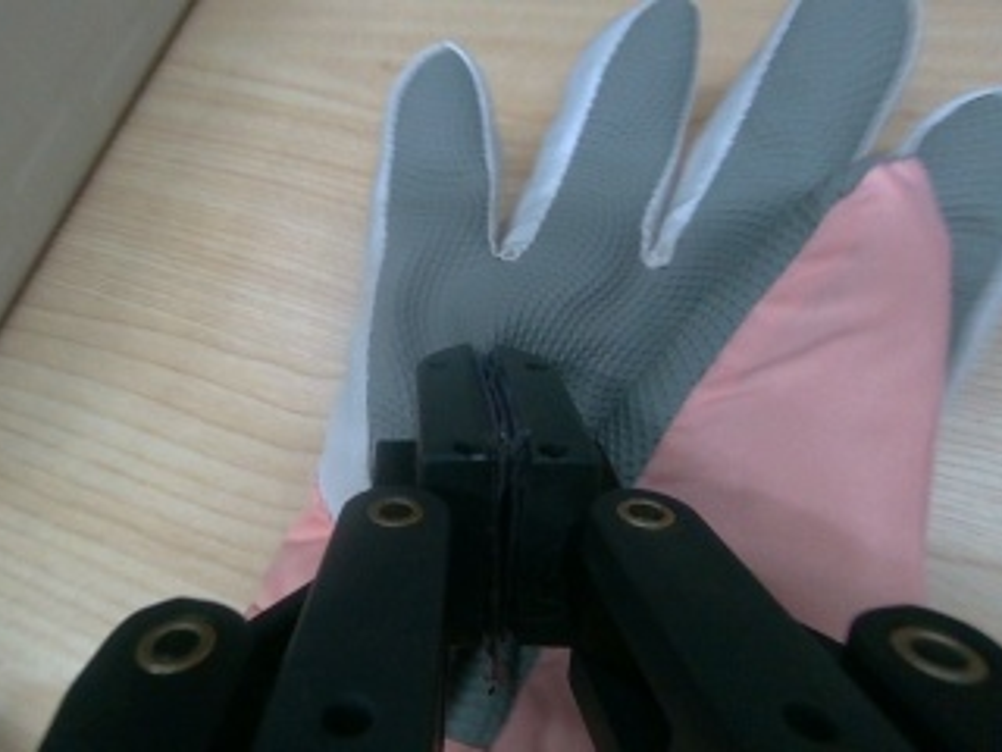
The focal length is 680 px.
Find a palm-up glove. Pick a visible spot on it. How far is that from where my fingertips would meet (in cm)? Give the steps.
Where the fingertips would meet: pixel (466, 415), depth ≈ 11.2 cm
Palm-up glove: pixel (756, 302), depth ≈ 12.1 cm
Ahead = object depth − fingertip depth = 12.1 − 11.2 = 0.9 cm
Right of the fingertips ≈ 5.2 cm
Down from the fingertips ≈ -2.0 cm
Total distance = √(ahead² + right² + down²) = √(0.9² + 5.2² + (-2.0)²) = 5.6 cm
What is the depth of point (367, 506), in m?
0.074
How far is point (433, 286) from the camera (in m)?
0.147
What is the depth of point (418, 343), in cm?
14.0
